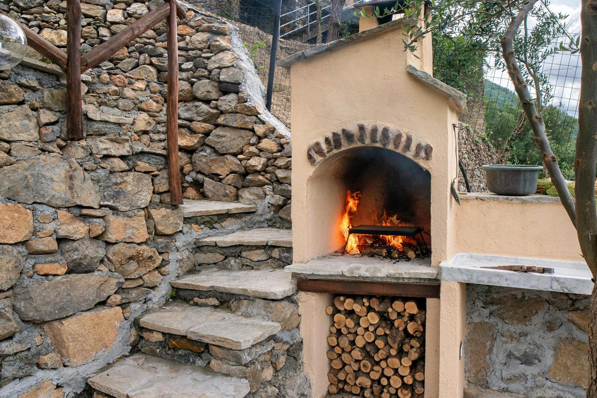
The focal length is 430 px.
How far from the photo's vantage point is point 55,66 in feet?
9.61

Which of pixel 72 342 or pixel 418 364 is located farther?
pixel 418 364

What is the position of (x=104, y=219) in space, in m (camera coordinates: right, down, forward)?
(-1.48, 0.16, 3.25)

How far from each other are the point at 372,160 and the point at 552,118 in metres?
3.42

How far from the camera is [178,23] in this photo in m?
5.34

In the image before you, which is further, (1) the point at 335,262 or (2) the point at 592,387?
(1) the point at 335,262

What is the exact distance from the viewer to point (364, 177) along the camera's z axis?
452 centimetres

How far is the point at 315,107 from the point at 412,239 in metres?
1.58

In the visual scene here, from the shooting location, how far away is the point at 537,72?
497 cm

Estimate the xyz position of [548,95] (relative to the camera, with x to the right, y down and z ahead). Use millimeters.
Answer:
(3084, -1279, 5285)

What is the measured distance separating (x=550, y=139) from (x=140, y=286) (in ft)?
18.3

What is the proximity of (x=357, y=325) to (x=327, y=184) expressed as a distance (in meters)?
1.28

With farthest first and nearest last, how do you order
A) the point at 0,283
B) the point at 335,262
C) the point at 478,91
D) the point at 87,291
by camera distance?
the point at 478,91 > the point at 335,262 > the point at 87,291 > the point at 0,283

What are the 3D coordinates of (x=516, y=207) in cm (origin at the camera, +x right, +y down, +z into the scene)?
(179, 7, 351)

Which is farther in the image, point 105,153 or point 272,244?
point 272,244

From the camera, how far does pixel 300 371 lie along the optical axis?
3.59 m

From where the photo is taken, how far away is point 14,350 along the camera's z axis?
268cm

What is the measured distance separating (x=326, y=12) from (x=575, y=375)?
35.2 ft

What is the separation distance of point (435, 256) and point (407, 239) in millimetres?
765

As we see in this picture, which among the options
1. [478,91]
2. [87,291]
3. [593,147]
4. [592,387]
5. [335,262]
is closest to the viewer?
[593,147]

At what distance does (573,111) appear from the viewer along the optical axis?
17.3ft

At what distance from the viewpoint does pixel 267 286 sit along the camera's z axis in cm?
349

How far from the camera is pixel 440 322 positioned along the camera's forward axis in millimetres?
3279
